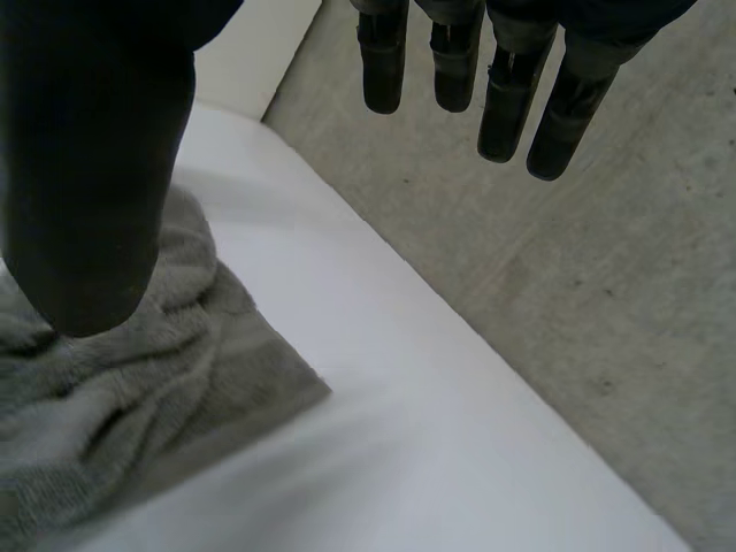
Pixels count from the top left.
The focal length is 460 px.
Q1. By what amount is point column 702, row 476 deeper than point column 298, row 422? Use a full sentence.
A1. Relative to point column 298, row 422, point column 702, row 476 is further back by 17.1 centimeters.

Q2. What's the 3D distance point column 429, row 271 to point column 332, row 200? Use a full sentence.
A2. The direct distance between point column 429, row 271 and point column 332, row 200 works out to 21.4 centimeters.

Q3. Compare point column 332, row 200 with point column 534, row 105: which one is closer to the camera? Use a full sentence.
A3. Out of point column 332, row 200 and point column 534, row 105, closest to the camera is point column 534, row 105.

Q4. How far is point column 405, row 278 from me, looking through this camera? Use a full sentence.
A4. Point column 405, row 278 is at a depth of 70.2 centimeters.

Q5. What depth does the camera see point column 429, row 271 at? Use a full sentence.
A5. The estimated depth of point column 429, row 271 from the camera is 73.3 centimeters.

